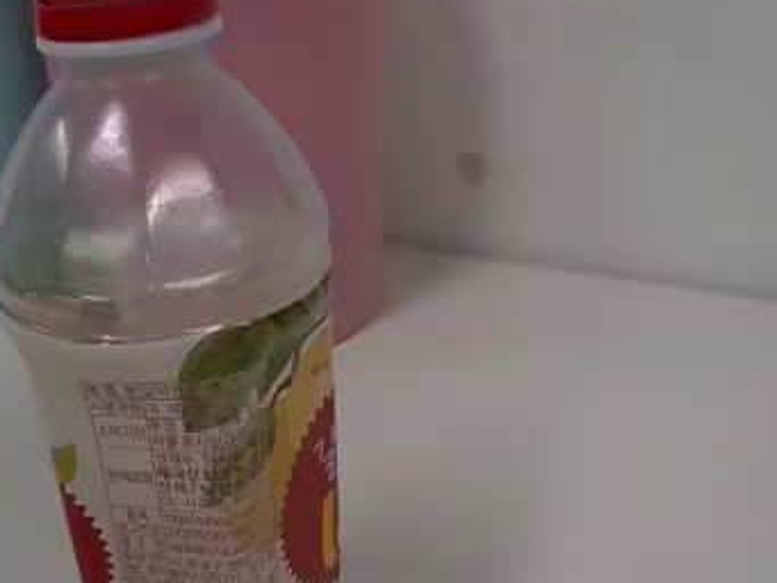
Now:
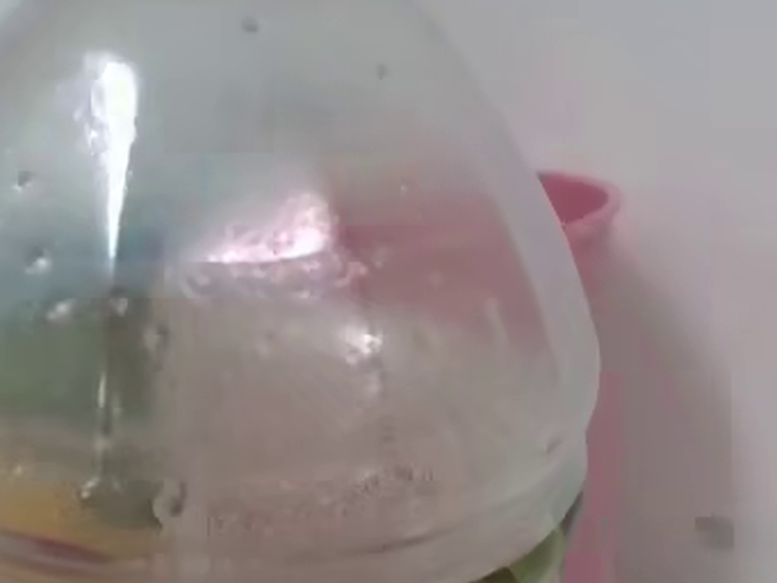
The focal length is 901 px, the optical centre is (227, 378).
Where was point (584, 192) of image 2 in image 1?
out of view
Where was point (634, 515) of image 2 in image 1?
[402, 154]
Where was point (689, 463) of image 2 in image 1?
[449, 99]
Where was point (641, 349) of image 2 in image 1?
out of view
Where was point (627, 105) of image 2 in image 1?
out of view
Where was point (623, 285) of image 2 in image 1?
out of view
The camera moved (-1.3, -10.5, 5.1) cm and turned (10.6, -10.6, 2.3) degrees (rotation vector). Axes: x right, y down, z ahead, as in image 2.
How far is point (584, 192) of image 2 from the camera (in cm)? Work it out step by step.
Same point in image 1: out of view, so can't triangulate
Depth by eye ≈ 34.1 cm
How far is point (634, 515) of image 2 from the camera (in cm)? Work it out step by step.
Same point in image 1: (402, 154)
Lens distortion: small
With the camera's turn undone = (402, 154) rotated by (-10.6, 10.6, -2.3) degrees = (570, 308)
Parallax in y = 308 - 515 = -207 px
Pixels from centre = 308 - 378 = -70 px
Depth = (focal length · move down - pixels from centre · move ahead) / parallax = (901 · (-10.5) - (-70) · 5.1) / (-207) = (-9460.5 - (-357)) / (-207) = -9103.5 / (-207) = 44.0 cm
